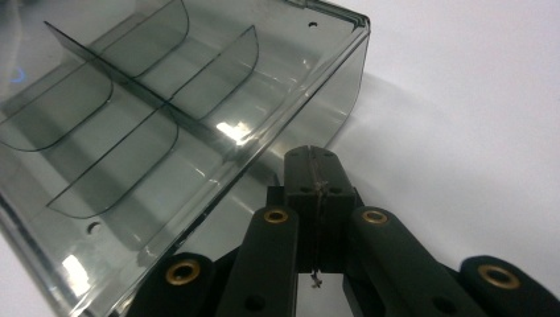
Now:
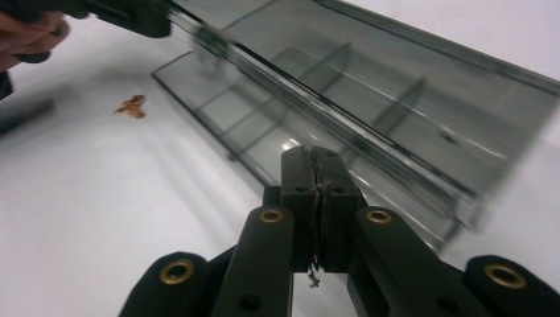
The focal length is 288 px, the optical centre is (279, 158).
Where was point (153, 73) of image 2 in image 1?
out of view
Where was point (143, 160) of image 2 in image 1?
out of view
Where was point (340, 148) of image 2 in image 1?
[169, 121]
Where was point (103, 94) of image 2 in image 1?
out of view
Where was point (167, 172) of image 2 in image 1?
out of view
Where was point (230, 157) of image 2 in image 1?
[44, 150]
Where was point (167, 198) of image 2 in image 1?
out of view
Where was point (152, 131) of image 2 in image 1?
out of view
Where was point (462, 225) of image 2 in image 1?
hidden
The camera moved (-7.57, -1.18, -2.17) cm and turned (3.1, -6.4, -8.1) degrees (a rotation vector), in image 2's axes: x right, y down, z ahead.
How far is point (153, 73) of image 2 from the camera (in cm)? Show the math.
Match in image 1: out of view, so can't triangulate
Depth by eye ≈ 26.2 cm
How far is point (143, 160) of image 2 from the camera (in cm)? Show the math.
Match in image 1: out of view, so can't triangulate
Depth by eye ≈ 20.2 cm
